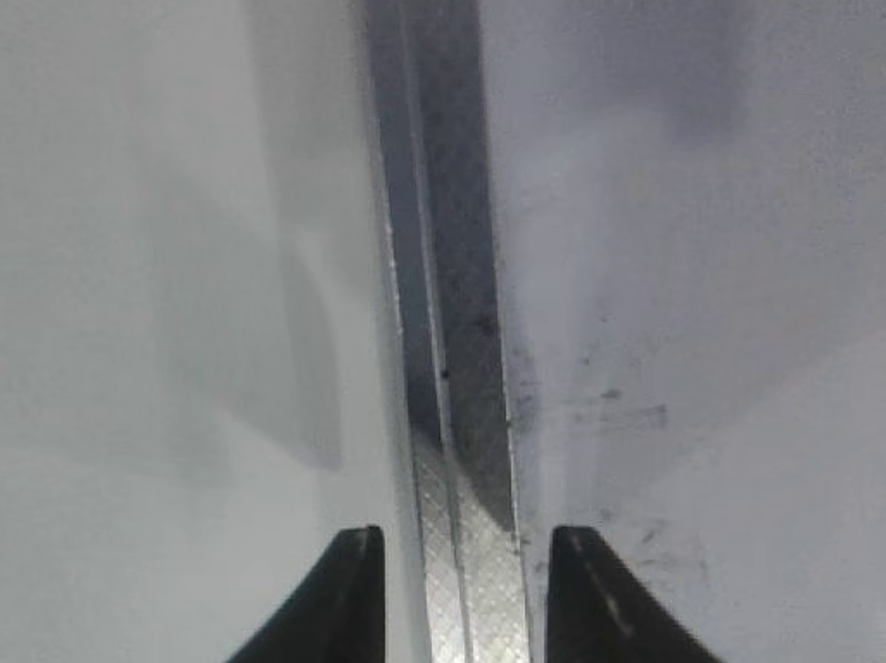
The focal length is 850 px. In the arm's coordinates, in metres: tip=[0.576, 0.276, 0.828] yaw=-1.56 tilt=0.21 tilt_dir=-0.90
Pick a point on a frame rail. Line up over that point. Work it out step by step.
Frame rail: pixel (451, 413)
Going straight down, the gripper lands at: (449, 557)
Gap right in the image ≈ 0.000 m
Gap up in the image ≈ 0.024 m
Image right, in the arm's axes = (cos(yaw), sin(yaw)) = (cos(-1.56), sin(-1.56)) = (0.011, -1.000)
Image up, in the arm's axes = (-sin(yaw), cos(yaw)) = (1.000, 0.011)
Move = gap right × image right + gap up × image up = 0.000 × (0.011, -1.000) + 0.024 × (1.000, 0.011) = (0.024, 0.000) m
Target = tip + move = (0.576, 0.276) + (0.024, 0.000) = (0.600, 0.276) m
Length of the move = √(0.024² + 0.000²) = 0.024 m
Lined up before the move (within 0.02 m)? 0.024 ≥ 0.02, so no
